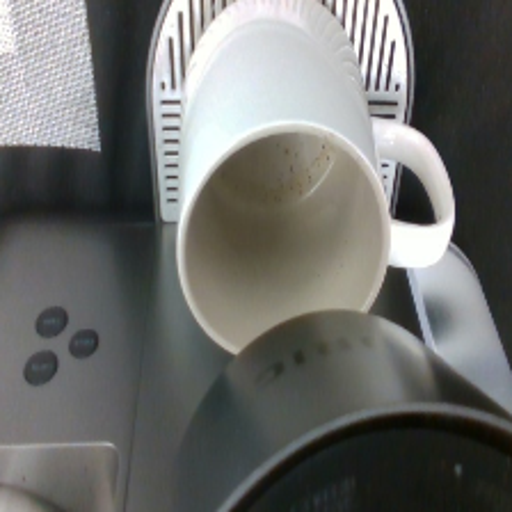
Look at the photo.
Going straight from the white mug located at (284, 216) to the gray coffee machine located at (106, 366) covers 115 mm.
